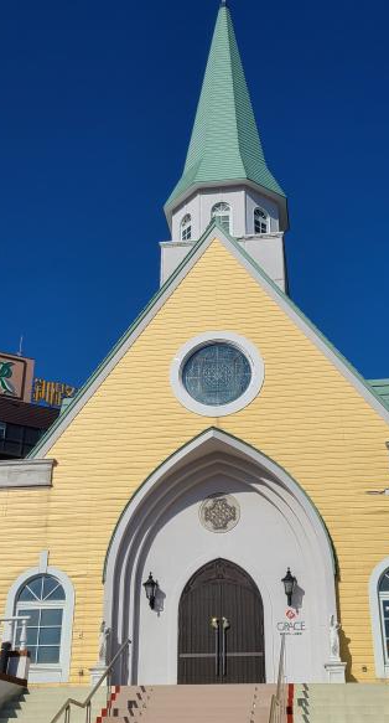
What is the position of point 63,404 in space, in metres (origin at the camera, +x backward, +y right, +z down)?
(-21.73, -3.25, 1.08)

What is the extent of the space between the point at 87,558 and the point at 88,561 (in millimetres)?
62

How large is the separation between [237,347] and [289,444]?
2.69 m

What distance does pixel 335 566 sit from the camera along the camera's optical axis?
56.0 feet

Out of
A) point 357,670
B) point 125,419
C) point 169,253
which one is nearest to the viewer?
point 357,670

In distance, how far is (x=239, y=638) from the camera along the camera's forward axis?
17764 mm

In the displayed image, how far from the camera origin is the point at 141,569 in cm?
1861

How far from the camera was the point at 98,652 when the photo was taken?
56.2ft

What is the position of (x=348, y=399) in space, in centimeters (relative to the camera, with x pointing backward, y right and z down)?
(-1860, 331, 82)

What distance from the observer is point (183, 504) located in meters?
19.2

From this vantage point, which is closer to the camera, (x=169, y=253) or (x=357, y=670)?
(x=357, y=670)

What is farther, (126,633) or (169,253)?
(169,253)

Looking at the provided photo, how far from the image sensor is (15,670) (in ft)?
50.8

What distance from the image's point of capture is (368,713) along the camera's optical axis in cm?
1294

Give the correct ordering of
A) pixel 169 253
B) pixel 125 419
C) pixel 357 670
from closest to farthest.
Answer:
1. pixel 357 670
2. pixel 125 419
3. pixel 169 253

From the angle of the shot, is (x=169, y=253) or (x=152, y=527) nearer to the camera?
(x=152, y=527)

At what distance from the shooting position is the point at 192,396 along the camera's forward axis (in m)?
19.5

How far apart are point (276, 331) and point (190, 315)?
2.11 m

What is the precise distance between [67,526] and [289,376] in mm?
5774

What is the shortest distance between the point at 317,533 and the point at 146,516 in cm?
375

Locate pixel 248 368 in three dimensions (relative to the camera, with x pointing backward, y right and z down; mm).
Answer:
(-19508, 1210, 168)

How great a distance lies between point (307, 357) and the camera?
758 inches

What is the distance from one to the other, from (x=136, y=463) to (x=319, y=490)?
397cm
